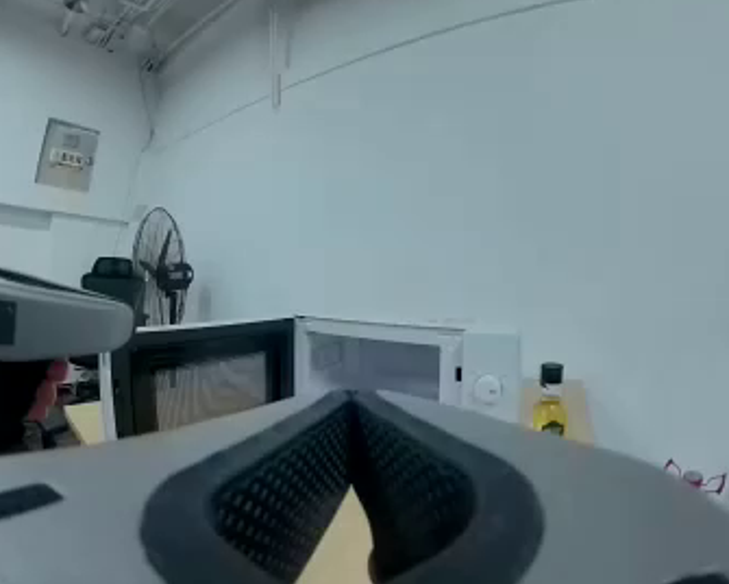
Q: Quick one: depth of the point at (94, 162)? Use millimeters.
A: 2026 millimeters
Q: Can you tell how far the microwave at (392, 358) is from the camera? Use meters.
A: 0.873 meters
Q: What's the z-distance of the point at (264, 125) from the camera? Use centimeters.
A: 155.7 centimeters
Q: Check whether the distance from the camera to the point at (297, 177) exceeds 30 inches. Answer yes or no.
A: yes
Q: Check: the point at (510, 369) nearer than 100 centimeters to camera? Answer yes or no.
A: yes
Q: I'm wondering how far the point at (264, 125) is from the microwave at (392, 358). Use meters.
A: 1.396 meters
